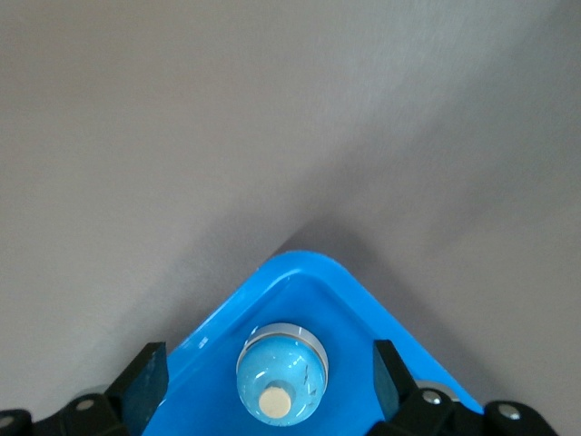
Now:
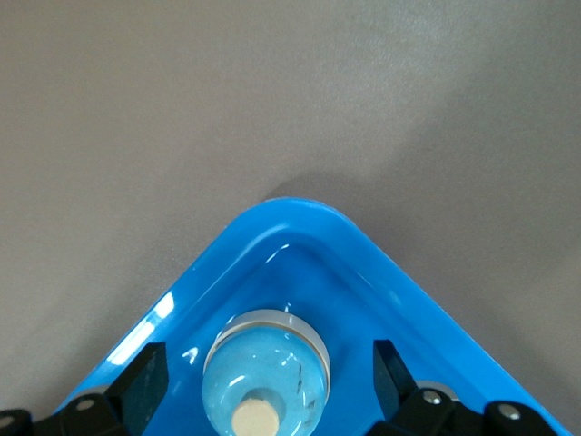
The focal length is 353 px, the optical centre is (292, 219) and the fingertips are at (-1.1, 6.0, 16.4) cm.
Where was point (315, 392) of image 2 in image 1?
[316, 384]
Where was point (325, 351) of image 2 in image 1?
[324, 354]
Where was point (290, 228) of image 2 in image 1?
[302, 271]
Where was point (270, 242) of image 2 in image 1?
[287, 280]
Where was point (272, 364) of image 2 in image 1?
[287, 363]
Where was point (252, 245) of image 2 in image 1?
[274, 283]
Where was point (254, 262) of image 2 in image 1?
[275, 291]
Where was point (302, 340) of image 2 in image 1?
[308, 346]
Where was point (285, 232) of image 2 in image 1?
[299, 274]
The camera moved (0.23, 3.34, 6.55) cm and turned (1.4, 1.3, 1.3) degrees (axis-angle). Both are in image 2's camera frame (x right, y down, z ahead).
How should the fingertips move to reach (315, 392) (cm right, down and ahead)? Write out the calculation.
In image 1: (316, 384)
Lens distortion: small
Corrected for the turn = (316, 384) rotated by (-1.4, -1.3, -1.3) degrees = (312, 394)
Parallax in x = 312 - 315 = -3 px, too small to triangulate
Depth by eye ≈ 15.4 cm
Right of the camera = (x - centre x) × depth / focal length = (315 - 292) × 15.4 / 353 = 1.0 cm
Down from the camera = (y - centre y) × depth / focal length = (392 - 219) × 15.4 / 353 = 7.5 cm
Offset = (right, down, depth) - fingertips = (1.0, 7.5, 15.4) - (-1.1, 6.0, 16.4) = (2.1, 1.5, -1.0) cm
Between the fingers? maybe
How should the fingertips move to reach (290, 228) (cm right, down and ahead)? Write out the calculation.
In image 1: (302, 271)
Lens distortion: small
Corrected for the turn = (302, 271) rotated by (-1.4, -1.3, -1.3) degrees = (295, 280)
Parallax in y = 280 - 228 = 52 px
Pixels from centre = 280 - 219 = 61 px
Depth = (focal length × move down - pixels from centre × move ahead) / parallax = (353 × 3.34 - 61 × 6.55) / 52 = (1179.02 - 399.55) / 52 = 779.47 / 52 = 15.0 cm
Right of the camera = (x - centre x) × depth / focal length = (290 - 292) × 15.0 / 353 = -0.1 cm
Down from the camera = (y - centre y) × depth / focal length = (228 - 219) × 15.0 / 353 = 0.4 cm
Offset = (right, down, depth) - fingertips = (-0.1, 0.4, 15.0) - (-1.1, 6.0, 16.4) = (1.0, -5.6, -1.4) cm
Between the fingers? no
